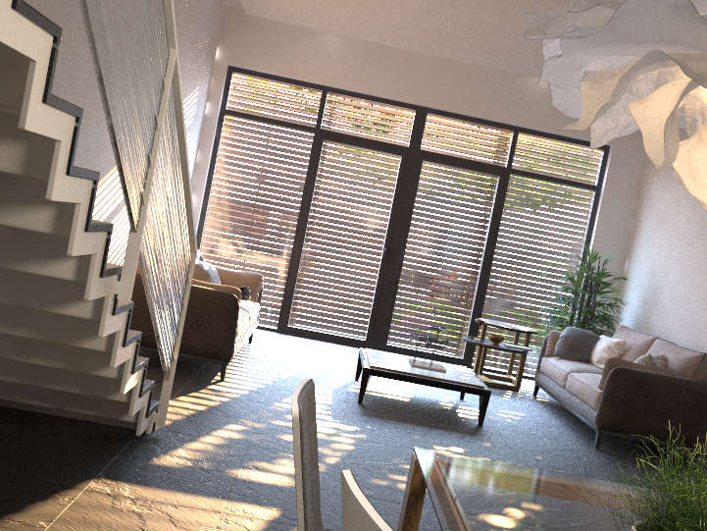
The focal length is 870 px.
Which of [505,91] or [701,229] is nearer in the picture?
[701,229]

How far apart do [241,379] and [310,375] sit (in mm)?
922

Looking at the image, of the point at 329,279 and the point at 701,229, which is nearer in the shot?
the point at 701,229

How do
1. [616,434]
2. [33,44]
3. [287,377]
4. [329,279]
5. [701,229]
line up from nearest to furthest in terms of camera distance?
[33,44]
[616,434]
[287,377]
[701,229]
[329,279]

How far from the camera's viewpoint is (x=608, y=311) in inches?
400

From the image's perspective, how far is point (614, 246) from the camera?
399 inches

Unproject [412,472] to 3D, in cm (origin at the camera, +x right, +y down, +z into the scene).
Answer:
(18, 62, 259)

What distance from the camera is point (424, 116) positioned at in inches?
398

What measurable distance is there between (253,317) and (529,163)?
4030mm

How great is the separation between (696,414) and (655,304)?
2338 millimetres

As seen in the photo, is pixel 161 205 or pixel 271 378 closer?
pixel 161 205

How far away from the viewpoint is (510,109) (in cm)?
1003

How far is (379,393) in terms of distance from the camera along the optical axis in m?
7.52

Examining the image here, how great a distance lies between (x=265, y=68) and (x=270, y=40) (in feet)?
1.03

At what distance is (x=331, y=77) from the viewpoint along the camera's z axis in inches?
393

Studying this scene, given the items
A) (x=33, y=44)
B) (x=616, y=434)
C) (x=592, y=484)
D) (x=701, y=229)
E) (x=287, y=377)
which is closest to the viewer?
(x=33, y=44)

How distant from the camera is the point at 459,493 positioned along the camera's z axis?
7.38ft

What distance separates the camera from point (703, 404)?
6.80 metres

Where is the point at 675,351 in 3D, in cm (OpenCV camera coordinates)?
(276, 74, 730)

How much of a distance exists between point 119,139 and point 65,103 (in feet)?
1.51

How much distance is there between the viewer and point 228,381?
6807mm

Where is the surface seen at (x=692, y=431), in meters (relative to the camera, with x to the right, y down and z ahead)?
(2.72, 1.33, 6.80)

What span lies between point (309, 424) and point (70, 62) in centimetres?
366
